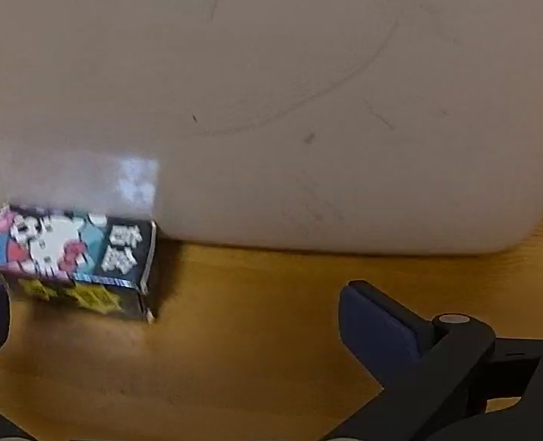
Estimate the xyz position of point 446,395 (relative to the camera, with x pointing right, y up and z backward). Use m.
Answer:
(0.025, -0.025, -0.076)

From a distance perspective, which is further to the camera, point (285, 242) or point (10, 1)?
point (285, 242)

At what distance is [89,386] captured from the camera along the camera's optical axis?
0.504ft

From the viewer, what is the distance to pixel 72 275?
0.151m

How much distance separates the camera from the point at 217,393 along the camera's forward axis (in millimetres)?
157

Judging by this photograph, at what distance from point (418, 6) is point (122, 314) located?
12.0cm

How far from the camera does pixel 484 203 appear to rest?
0.521ft

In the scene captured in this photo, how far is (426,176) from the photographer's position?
0.147 metres

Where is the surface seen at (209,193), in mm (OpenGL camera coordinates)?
(-17, 7, -156)

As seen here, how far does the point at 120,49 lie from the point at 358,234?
0.308ft

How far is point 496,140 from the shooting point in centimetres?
13.4

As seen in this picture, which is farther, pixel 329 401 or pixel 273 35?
pixel 329 401

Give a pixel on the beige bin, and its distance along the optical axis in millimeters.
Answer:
(187,80), 119 millimeters

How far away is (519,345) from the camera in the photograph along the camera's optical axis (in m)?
0.092

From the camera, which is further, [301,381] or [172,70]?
[301,381]

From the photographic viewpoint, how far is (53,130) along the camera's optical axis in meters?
0.135

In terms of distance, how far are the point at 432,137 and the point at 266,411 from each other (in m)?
0.086

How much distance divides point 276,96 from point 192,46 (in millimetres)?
22
